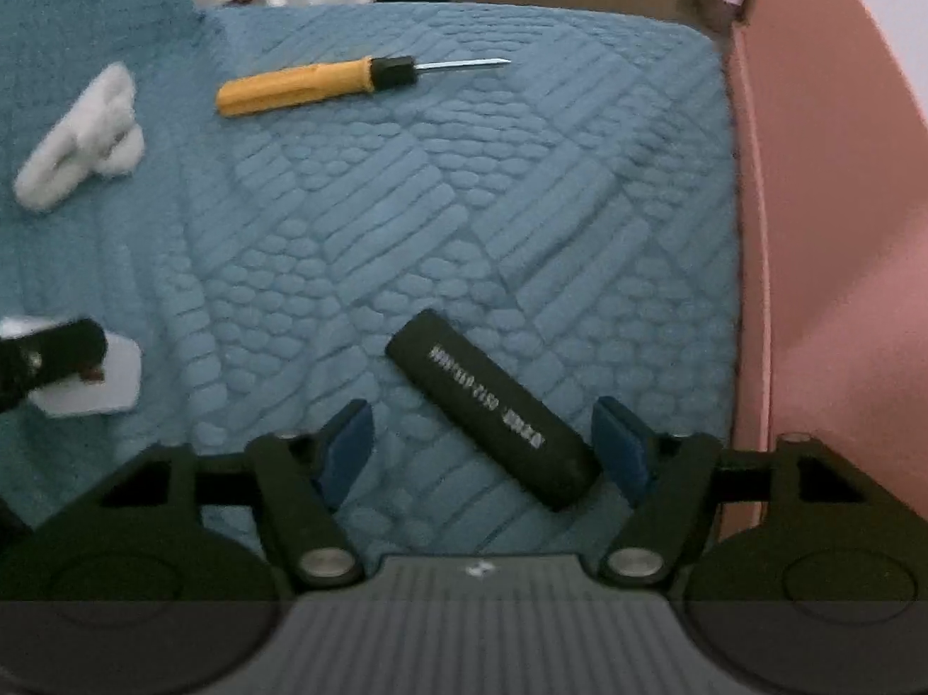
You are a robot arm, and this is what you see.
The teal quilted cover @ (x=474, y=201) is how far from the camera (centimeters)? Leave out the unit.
22.7
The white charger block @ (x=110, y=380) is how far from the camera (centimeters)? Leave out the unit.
16.7
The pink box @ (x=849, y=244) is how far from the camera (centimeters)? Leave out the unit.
10.8
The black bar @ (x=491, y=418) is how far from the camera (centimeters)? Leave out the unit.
16.9
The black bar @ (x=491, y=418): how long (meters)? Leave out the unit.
0.085
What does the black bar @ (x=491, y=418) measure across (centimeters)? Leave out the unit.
2.5
